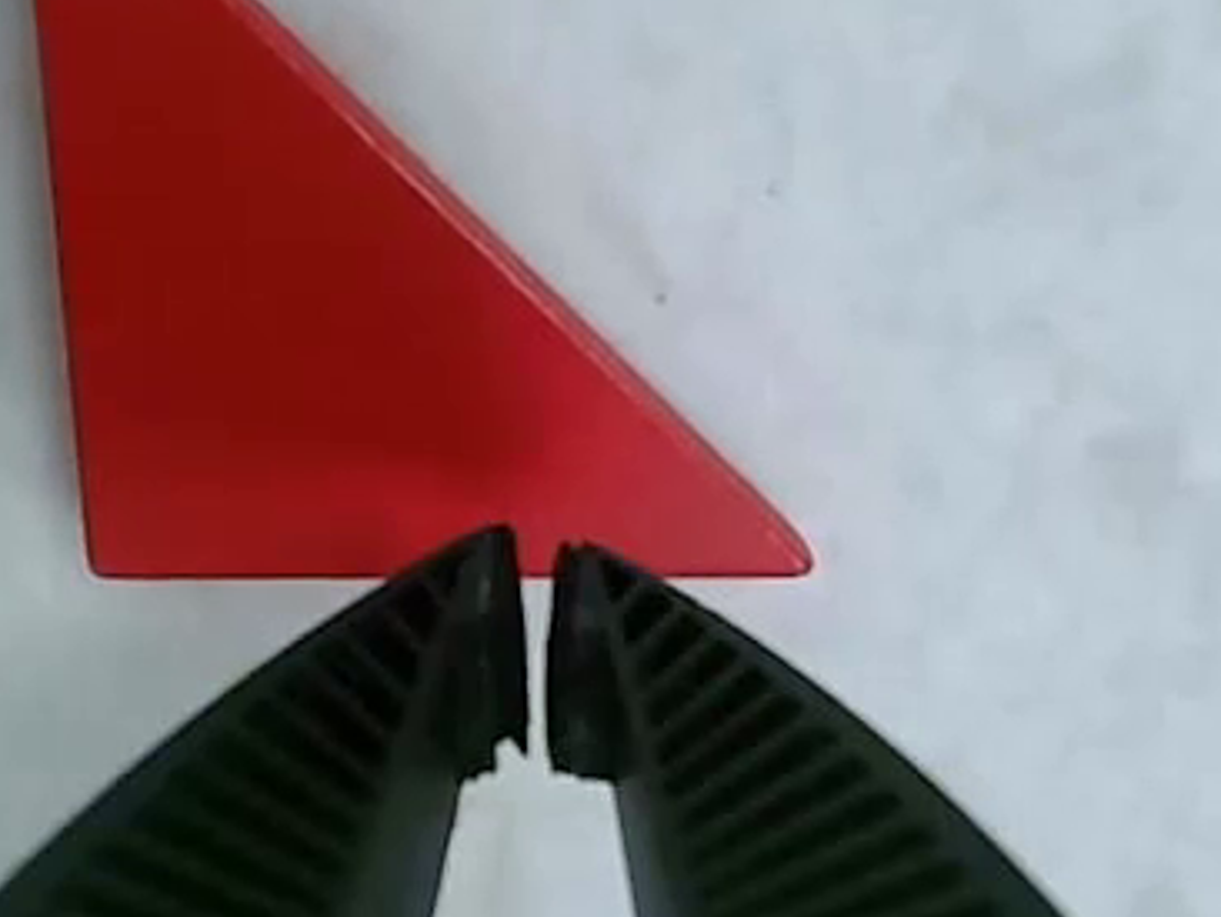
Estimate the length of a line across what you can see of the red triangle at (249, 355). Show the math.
Physical size ≈ 4.8 cm
Endpoints: (84, 523), (430, 171)
Size in the image = √((430 - 84)² + (523 - 171)²) = 494 px
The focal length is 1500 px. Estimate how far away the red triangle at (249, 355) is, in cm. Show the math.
Depth = focal length · physical size / size in the image = 1500 · 4.8 / 494 = 14.6 cm
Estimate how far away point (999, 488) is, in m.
0.145
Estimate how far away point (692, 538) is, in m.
0.143
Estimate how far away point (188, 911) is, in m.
0.087
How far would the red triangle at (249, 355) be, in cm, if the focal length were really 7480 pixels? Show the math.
Depth = focal length · physical size / size in the image = 7480 · 4.8 / 494 = 72.7 cm
